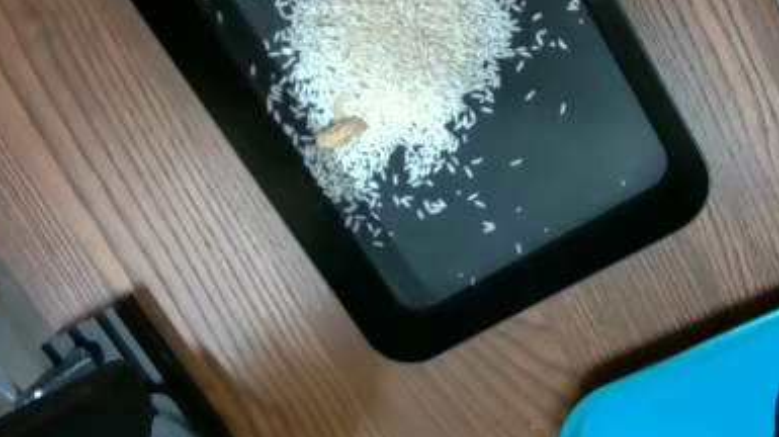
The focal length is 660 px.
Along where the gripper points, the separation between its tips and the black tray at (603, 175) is 24 cm.
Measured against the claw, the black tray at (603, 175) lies right.
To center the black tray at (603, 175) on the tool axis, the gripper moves 7 cm right and 8 cm down.
